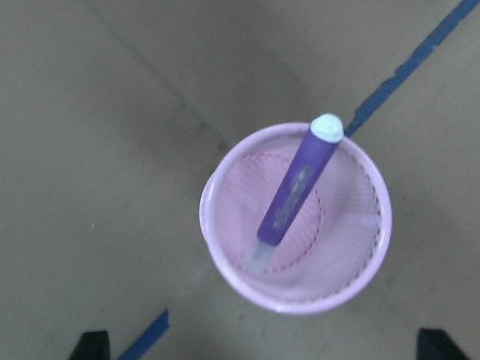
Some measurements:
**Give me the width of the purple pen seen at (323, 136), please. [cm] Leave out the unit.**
1.4

